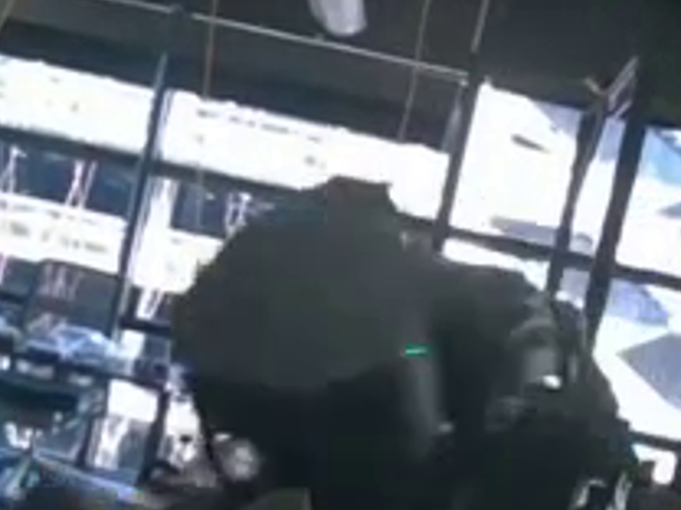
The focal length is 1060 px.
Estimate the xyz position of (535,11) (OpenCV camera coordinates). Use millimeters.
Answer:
(873, -1076, 4810)

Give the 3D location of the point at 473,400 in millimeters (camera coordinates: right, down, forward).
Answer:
(42, 47, 333)

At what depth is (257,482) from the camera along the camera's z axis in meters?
0.280

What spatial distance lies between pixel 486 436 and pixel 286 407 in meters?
0.116

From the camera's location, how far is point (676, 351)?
4.620 metres

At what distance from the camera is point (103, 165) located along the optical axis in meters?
4.799

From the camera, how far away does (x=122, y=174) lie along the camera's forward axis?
4.790 meters

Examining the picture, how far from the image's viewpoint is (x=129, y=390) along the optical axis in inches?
184.55

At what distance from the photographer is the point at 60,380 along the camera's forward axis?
469.9 centimetres

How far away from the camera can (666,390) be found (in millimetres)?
4609

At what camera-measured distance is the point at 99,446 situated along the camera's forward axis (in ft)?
15.324

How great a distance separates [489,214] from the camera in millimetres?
4727

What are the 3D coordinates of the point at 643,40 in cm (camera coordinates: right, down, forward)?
(135.1, -94.4, 476.5)
